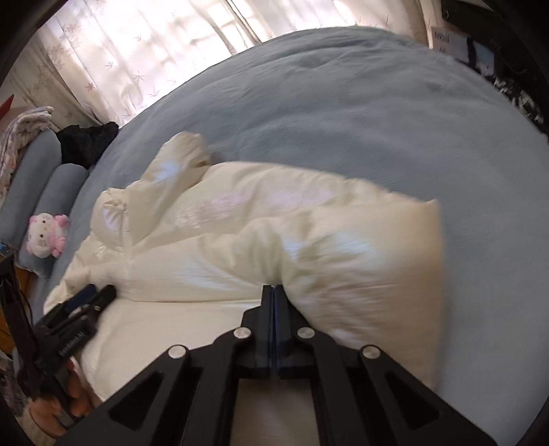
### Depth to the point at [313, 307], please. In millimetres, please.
Approximately 94 mm.

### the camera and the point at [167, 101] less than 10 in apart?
Nope.

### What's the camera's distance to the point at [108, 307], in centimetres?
Approximately 16.9 cm.

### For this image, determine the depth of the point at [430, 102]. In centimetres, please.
Approximately 18.2 cm.

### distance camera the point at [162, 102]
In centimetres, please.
Approximately 67.5 cm.

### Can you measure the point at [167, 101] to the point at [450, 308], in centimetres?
Approximately 96.4 cm.

